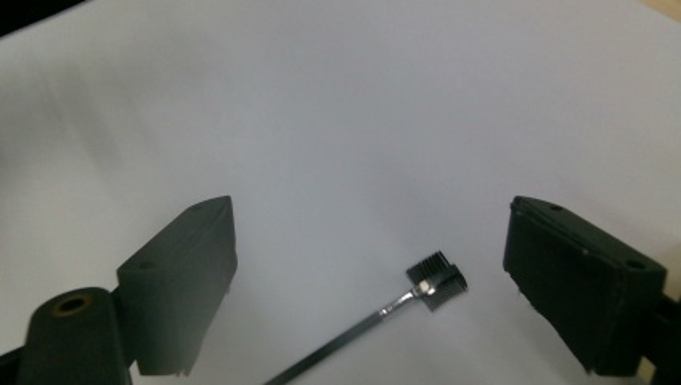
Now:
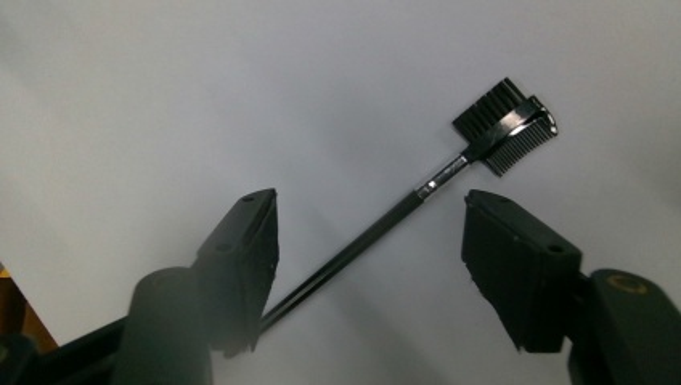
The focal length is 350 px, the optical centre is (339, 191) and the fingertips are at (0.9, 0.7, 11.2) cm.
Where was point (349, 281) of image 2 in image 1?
[325, 371]
